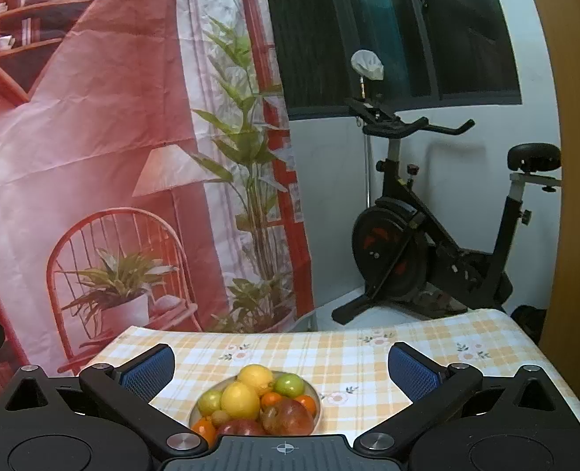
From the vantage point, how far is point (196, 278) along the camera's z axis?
3.124 ft

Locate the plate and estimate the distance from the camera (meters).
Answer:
(315,395), 0.430 meters

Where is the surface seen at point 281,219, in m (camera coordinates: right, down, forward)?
(-0.031, -0.057, 1.164)

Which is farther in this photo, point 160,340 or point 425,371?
point 160,340

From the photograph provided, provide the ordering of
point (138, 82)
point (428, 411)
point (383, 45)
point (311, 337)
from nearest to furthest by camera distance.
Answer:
point (428, 411) < point (311, 337) < point (138, 82) < point (383, 45)

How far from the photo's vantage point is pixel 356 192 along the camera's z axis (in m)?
1.78

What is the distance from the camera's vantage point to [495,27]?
1.04 meters

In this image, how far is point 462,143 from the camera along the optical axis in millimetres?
1314

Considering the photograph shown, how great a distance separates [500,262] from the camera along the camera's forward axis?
3.350 feet

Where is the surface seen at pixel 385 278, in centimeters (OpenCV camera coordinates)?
(46.5, 20.6, 155.0)

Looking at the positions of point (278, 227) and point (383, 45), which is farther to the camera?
point (383, 45)

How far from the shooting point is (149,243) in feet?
2.74

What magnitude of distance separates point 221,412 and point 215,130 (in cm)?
80.0

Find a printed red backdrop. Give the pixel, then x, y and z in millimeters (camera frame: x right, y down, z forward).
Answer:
(98, 136), at (-477, -262, 704)

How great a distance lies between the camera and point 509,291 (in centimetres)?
105.5

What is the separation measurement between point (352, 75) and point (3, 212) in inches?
72.59

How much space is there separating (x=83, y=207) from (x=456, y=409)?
84.4 centimetres

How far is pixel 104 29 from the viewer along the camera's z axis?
25.66 inches

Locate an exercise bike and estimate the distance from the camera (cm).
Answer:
(428,246), 134.3 cm

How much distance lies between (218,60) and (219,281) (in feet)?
2.33
